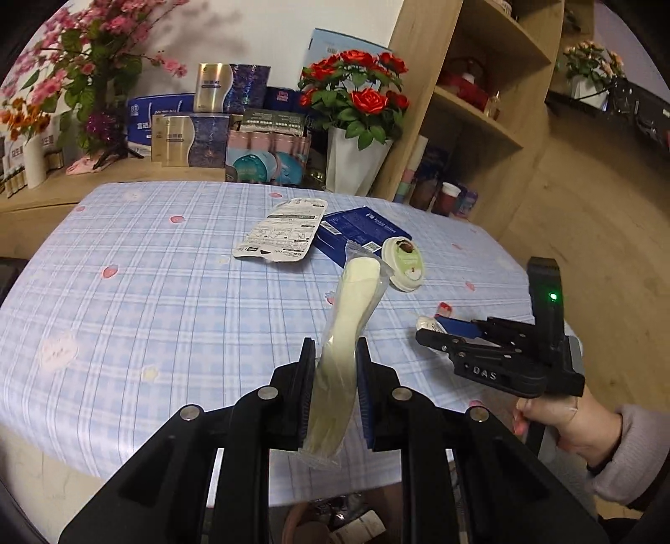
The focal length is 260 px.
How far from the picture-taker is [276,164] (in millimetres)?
559

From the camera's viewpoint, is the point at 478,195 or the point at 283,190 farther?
the point at 478,195

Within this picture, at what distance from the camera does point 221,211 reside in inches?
17.08

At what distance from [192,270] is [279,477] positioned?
269 millimetres

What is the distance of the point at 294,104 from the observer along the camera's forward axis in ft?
2.189

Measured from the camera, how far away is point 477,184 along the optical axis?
829mm

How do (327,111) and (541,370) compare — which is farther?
(327,111)

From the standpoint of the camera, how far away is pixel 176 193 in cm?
45.2

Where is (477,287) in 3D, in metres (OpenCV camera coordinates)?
(0.293, 0.019, 0.468)

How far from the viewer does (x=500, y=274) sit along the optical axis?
1.830 feet

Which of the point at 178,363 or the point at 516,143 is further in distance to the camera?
the point at 516,143

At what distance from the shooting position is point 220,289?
0.296 metres

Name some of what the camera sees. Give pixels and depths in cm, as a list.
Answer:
- white printed card (282,236): 37.3 cm
- blue checked tablecloth (146,301): 24.7 cm
- long pale plastic-wrapped stick (354,317): 14.3 cm

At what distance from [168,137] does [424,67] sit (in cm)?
73.8

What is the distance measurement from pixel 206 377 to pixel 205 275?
145mm

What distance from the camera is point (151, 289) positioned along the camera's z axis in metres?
0.262

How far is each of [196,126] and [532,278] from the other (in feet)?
2.635

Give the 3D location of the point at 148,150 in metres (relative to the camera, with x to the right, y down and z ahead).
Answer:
(-0.634, -0.439, 0.638)
